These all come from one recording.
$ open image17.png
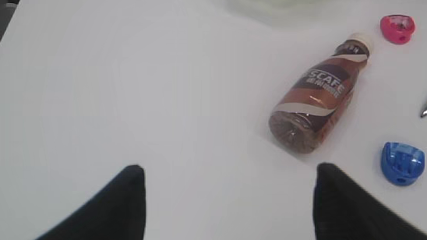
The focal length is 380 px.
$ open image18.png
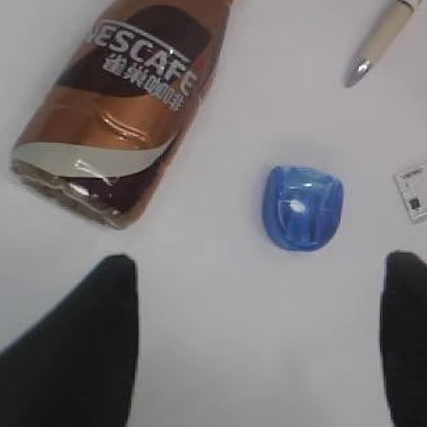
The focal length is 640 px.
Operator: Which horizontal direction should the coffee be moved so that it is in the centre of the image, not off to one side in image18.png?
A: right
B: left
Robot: A
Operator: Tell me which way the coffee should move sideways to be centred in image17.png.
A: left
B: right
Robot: A
